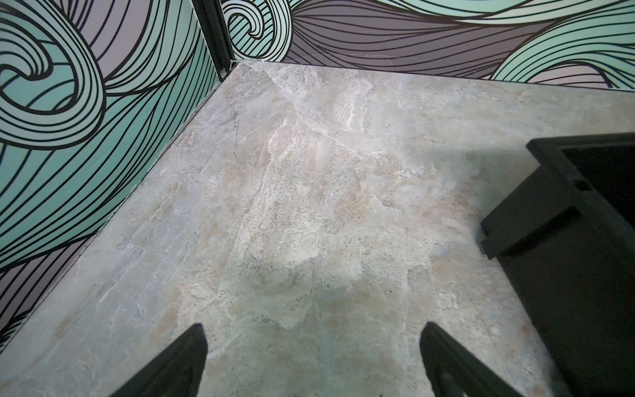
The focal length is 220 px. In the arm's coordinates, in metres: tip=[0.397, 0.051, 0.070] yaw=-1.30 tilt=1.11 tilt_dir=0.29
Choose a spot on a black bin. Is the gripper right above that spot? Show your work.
Black bin: at (561, 228)
Where the gripper would land: (316, 351)
Gap right in the picture ≈ 0.142 m
Gap up in the picture ≈ 0.049 m
Picture right, in the arm's axes = (cos(yaw), sin(yaw)) = (cos(-1.30), sin(-1.30)) = (0.267, -0.964)
Picture up, in the arm's axes = (-sin(yaw), cos(yaw)) = (0.964, 0.267)
Move = gap right * picture right + gap up * picture up = 0.142 * (0.267, -0.964) + 0.049 * (0.964, 0.267) = (0.085, -0.124) m
Goal = tip + move = (0.397, 0.051) + (0.085, -0.124) = (0.482, -0.073) m
Distance to move = sqrt(0.085^2 + (-0.124)^2) = 0.150 m
Lined up (within 0.02 m)? 0.150 >= 0.02, so no
